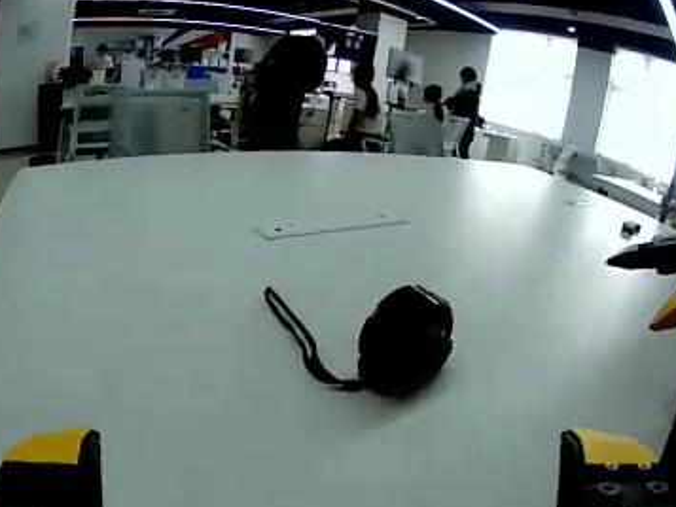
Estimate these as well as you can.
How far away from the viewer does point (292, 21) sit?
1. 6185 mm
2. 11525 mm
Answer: 1
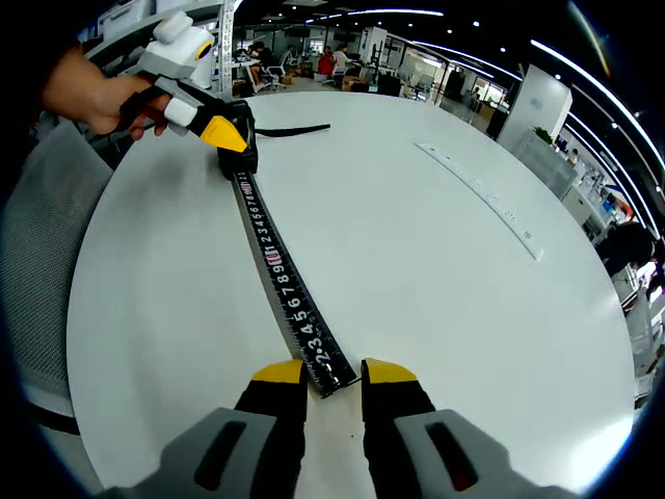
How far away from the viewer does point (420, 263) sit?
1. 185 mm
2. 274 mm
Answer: 1
